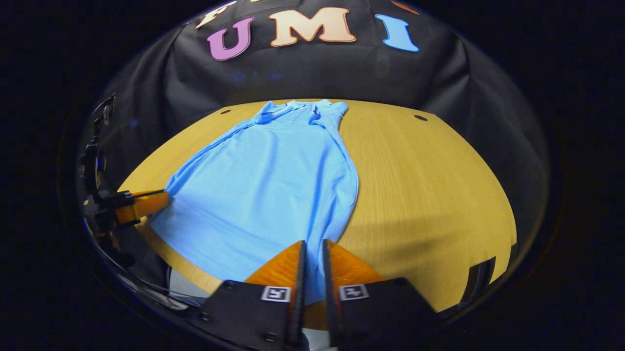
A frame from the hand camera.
| the surface at column 327, row 91 camera range | 59.3 cm |
| the surface at column 306, row 203 distance to camera | 19.8 cm |
| camera depth of the surface at column 187, row 218 | 17.5 cm |
| camera range to the surface at column 184, row 165 | 26.7 cm |
| the surface at column 209, row 93 range from camera | 53.1 cm |
| depth of the surface at column 374, row 103 | 57.5 cm |
